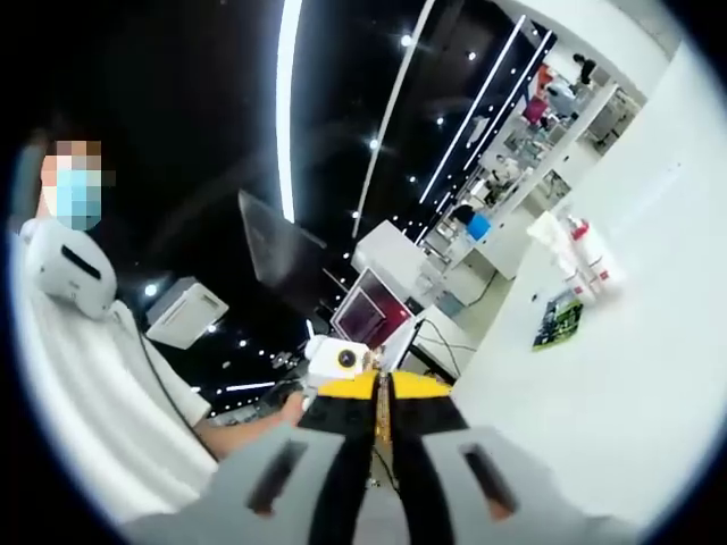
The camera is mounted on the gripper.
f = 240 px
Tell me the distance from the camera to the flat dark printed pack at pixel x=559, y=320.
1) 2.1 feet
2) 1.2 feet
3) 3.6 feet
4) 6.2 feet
2
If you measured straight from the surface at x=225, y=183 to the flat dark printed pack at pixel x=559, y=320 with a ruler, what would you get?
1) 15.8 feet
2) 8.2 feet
2
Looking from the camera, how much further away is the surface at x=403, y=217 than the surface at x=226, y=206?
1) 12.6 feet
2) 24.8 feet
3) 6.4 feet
1
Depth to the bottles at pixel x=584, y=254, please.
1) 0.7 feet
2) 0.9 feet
2
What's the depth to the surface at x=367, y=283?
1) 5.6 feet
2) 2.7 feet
2
